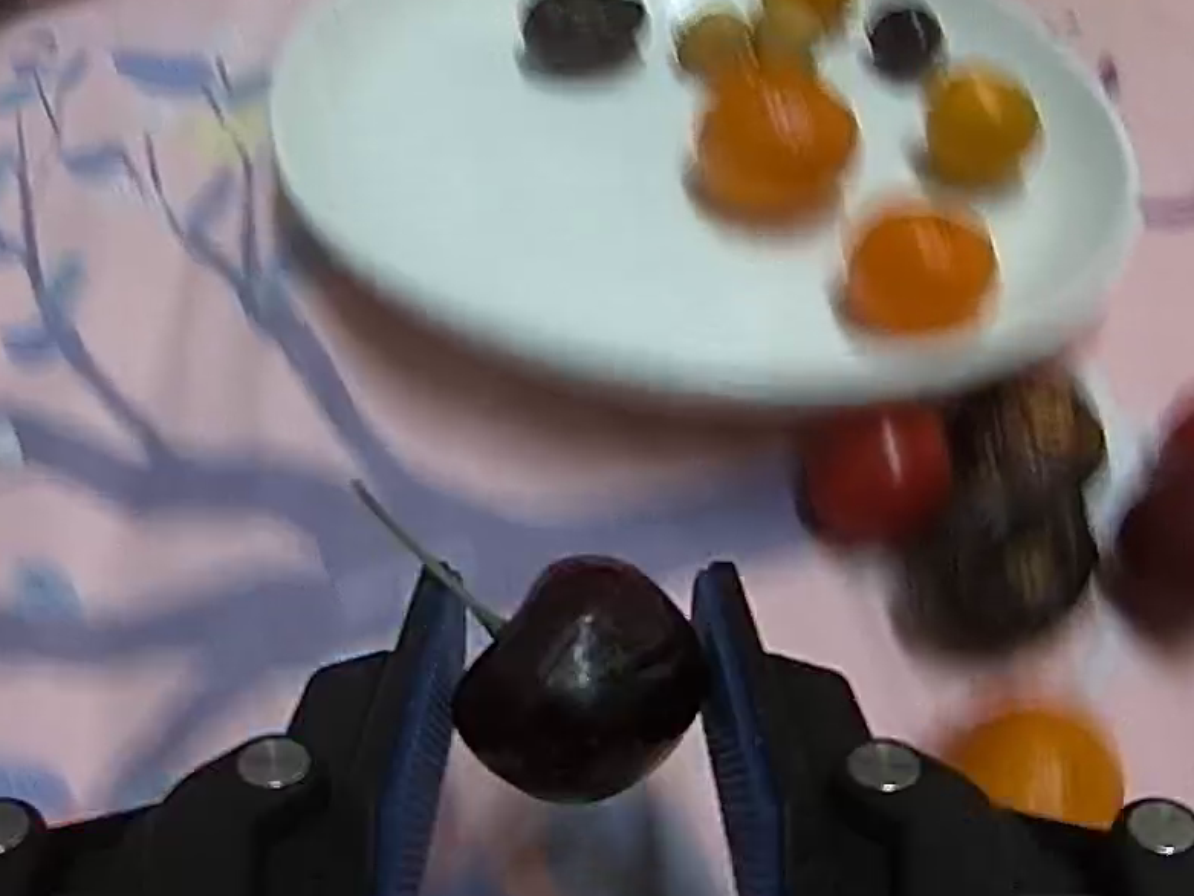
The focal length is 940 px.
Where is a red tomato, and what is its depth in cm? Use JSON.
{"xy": [875, 467], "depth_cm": 18.1}
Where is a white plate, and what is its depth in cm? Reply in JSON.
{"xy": [451, 236], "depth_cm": 25.0}
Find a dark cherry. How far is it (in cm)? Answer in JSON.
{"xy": [581, 704], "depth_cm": 9.8}
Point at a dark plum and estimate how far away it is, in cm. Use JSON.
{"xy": [1190, 540], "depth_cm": 15.9}
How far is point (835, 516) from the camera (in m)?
0.186
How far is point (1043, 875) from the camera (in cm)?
6.4
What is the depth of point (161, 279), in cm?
25.0
